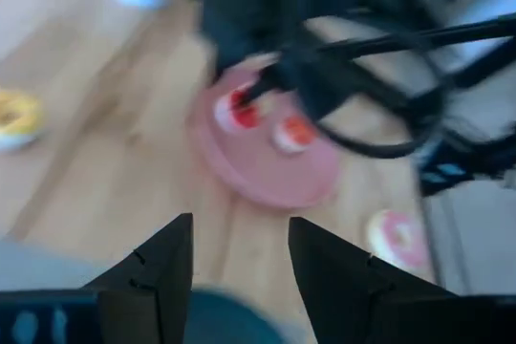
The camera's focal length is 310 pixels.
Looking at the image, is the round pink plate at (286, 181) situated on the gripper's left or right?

right

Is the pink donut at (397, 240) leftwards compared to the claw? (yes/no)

No

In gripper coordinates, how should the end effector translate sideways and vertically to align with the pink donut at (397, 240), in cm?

21.0 to the right and 15.0 down

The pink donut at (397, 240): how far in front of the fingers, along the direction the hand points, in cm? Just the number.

23.3

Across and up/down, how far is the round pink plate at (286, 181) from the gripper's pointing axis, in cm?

7.0 to the right and 7.7 down

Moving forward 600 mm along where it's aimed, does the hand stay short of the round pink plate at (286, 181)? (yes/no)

No

